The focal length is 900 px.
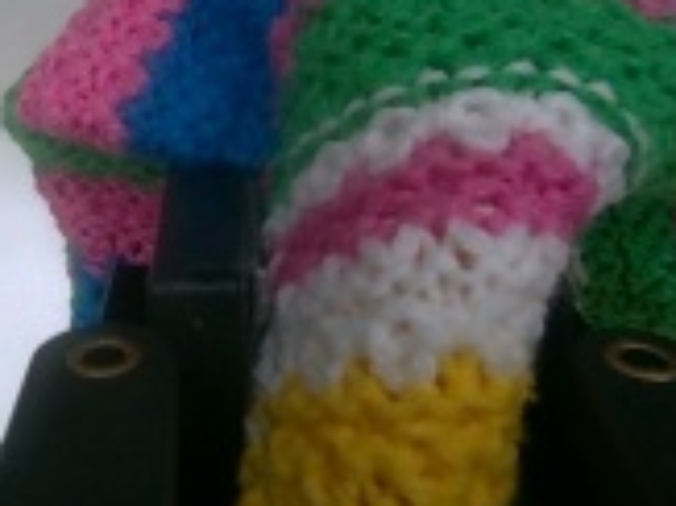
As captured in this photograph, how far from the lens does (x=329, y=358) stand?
0.237ft

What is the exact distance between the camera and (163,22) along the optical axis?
0.300ft

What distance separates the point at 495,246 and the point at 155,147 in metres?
0.038

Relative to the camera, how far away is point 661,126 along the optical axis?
0.272 ft

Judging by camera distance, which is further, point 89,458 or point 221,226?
point 221,226

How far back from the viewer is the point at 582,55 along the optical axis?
7.9 centimetres

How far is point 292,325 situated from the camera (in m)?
0.075

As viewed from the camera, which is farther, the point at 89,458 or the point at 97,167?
the point at 97,167

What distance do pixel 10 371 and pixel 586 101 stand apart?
22.7 cm

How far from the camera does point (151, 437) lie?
0.207 feet

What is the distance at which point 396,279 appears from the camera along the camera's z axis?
2.82 inches

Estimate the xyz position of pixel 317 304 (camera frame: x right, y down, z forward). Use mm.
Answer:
(-2, 4, 74)

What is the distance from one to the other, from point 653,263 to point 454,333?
0.117 feet

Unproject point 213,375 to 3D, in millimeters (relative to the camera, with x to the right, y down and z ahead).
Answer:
(-11, 10, 78)

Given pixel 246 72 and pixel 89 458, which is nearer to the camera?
pixel 89 458

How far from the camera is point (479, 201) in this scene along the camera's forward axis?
7.3 centimetres

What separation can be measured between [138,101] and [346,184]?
29mm

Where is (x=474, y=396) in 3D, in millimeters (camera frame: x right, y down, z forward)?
(10, 11, 72)

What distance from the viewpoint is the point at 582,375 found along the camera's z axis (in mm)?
74

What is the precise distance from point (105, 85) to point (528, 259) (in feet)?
0.153
